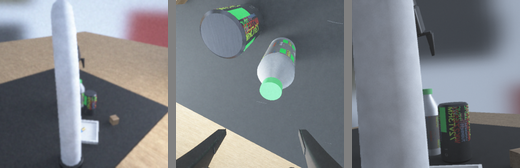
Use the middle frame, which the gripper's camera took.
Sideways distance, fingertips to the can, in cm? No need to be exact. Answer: 5 to the left
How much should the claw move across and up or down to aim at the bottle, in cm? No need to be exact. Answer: 1 to the right, then 4 up
